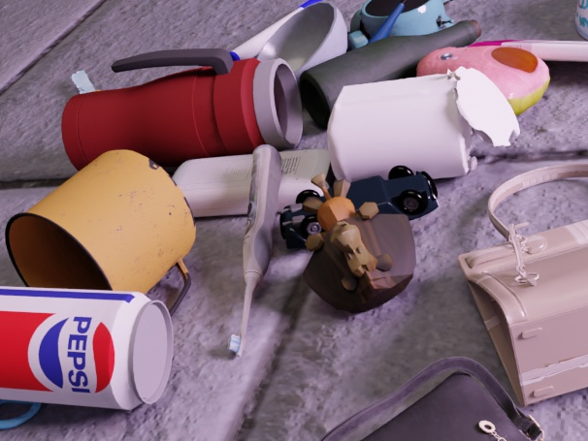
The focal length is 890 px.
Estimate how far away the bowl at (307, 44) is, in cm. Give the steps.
Edges: (259, 58), (341, 13)
True size across the line of sight ≈ 9.0 cm
Apparent size = √((341 − 259)² + (58 − 13)²) = 94 px
Depth = focal length × true size / apparent size = 890 × 9.0 / 94 = 85.2 cm
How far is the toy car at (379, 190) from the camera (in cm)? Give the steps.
Edges: (280, 226), (436, 184)
True size across the line of sight ≈ 11.4 cm
Apparent size = √((436 − 280)² + (226 − 184)²) = 162 px
Depth = focal length × true size / apparent size = 890 × 11.4 / 162 = 62.6 cm
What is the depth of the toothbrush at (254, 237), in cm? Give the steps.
Edges: (267, 144), (241, 352)
True size across the line of sight ≈ 14.6 cm
Apparent size = √((267 − 241)² + (352 − 144)²) = 210 px
Depth = focal length × true size / apparent size = 890 × 14.6 / 210 = 61.9 cm
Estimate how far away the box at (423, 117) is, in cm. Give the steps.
Edges: (327, 147), (517, 118)
True size across the line of sight ≈ 14.1 cm
Apparent size = √((517 − 327)² + (147 − 118)²) = 192 px
Depth = focal length × true size / apparent size = 890 × 14.1 / 192 = 65.4 cm
